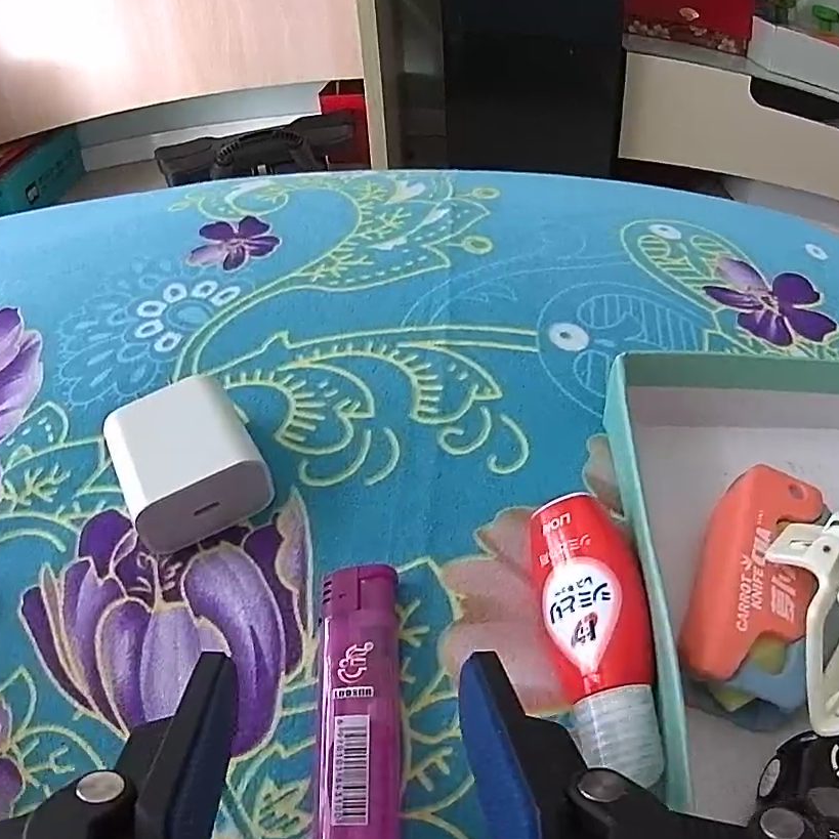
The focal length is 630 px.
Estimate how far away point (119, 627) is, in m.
0.171
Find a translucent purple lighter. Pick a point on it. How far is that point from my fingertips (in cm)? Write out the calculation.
Where the fingertips would meet: at (347, 681), depth ≈ 12.9 cm
Translucent purple lighter: at (353, 832), depth ≈ 12.4 cm
Ahead = object depth − fingertip depth = 12.4 − 12.9 = -0.5 cm
Right of the fingertips ≈ 0.1 cm
Down from the fingertips ≈ 3.4 cm
Total distance = √(ahead² + right² + down²) = √((-0.5)² + 0.1² + 3.4²) = 3.4 cm
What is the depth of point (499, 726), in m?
0.092
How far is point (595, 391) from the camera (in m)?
0.202
